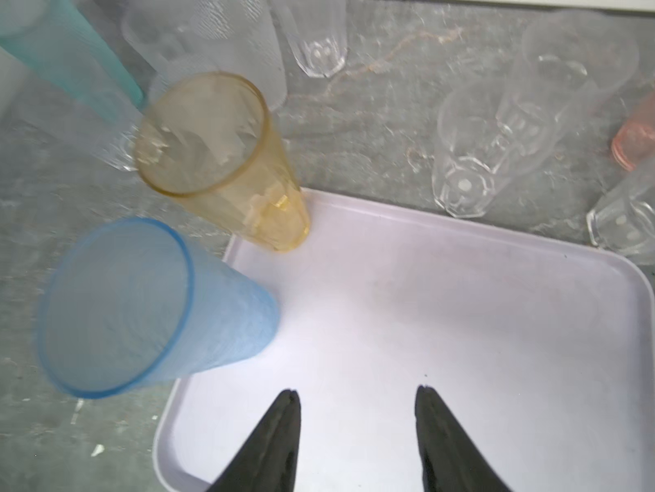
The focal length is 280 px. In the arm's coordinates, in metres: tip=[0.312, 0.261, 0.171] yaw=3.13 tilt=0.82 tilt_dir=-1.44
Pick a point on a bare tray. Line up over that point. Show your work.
Bare tray: pixel (482, 318)
Where the gripper would land: (379, 369)
Gap right in the picture ≈ 0.093 m
Gap up in the picture ≈ 0.039 m
Picture right, in the arm's axes = (cos(yaw), sin(yaw)) = (cos(3.13), sin(3.13)) = (-1.000, 0.012)
Picture up, in the arm's axes = (-sin(yaw), cos(yaw)) = (-0.012, -1.000)
Move = gap right · picture right + gap up · picture up = 0.093 · (-1.000, 0.012) + 0.039 · (-0.012, -1.000) = (-0.093, -0.038) m
Goal = tip + move = (0.312, 0.261) + (-0.093, -0.038) = (0.219, 0.223) m
Length of the move = √((-0.093)² + (-0.038)²) = 0.100 m
Lined up before the move (within 0.02 m)? 0.100 ≥ 0.02, so no
